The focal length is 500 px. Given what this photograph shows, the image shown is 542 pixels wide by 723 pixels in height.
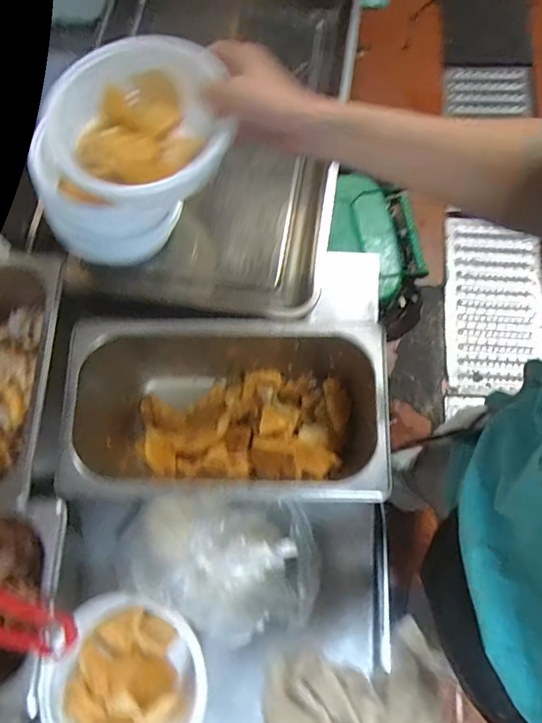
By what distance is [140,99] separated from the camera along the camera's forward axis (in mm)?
508

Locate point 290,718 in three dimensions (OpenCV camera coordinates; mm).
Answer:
(16, 290, 408)

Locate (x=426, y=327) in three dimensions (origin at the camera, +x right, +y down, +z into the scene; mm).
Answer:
(457, -101, 1472)

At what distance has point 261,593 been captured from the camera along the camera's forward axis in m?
0.527

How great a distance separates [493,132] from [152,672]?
632mm

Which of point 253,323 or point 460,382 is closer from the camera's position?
point 253,323

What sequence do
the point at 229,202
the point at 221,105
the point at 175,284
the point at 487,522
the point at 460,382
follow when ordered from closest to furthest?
the point at 487,522 → the point at 221,105 → the point at 175,284 → the point at 229,202 → the point at 460,382

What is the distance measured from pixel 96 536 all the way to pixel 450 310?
1259 millimetres

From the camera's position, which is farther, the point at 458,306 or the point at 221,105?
the point at 458,306

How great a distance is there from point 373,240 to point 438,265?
572mm

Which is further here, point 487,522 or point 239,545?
point 239,545

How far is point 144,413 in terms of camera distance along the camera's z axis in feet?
2.050

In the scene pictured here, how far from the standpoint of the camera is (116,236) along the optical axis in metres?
0.642

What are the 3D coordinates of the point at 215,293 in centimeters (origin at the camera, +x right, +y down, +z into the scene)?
(-7.6, -9.4, 69.3)

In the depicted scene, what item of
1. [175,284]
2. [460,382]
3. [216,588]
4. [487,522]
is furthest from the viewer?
[460,382]

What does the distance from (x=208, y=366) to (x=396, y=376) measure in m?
0.928

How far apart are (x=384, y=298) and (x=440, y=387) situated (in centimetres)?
52.7

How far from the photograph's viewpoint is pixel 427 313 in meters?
1.505

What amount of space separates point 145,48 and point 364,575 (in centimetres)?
60.9

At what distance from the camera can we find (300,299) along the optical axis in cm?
64.4

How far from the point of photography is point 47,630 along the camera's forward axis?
447 millimetres

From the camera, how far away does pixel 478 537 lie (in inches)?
15.55

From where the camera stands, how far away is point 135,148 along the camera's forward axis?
0.474m
